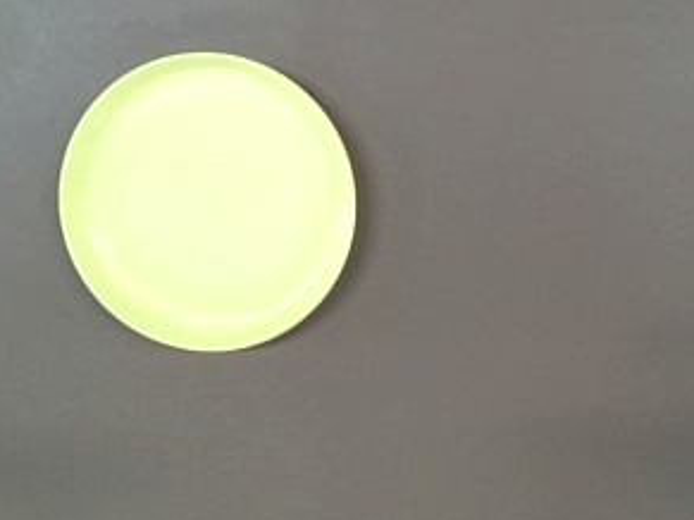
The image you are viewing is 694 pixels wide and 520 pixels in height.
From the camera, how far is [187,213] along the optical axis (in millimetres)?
587

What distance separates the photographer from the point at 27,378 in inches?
24.04

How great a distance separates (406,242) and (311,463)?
0.155 m

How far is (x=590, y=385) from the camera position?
1.875 feet

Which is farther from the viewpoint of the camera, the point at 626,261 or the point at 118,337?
the point at 118,337

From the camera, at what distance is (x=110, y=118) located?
1.901 ft

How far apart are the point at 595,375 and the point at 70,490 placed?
0.346 metres

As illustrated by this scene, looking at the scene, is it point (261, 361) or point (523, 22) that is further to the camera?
point (261, 361)

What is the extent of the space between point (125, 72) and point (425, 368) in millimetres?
263

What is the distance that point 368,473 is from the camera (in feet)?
1.947

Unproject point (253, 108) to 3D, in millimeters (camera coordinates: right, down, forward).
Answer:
(-57, -94, 573)

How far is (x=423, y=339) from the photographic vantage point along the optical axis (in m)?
0.580

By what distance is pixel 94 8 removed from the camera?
57.7 centimetres

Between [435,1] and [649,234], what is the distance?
0.638 ft

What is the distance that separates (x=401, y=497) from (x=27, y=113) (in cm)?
33.9

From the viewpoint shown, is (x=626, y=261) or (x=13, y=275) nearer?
(x=626, y=261)

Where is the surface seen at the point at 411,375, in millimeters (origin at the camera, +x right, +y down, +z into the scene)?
(41, 73, 584)

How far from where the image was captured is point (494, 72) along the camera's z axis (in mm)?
556

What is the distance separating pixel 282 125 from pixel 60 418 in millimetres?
239

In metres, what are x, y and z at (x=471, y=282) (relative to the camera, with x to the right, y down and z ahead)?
(0.078, 0.014, 0.573)

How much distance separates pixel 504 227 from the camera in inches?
22.32
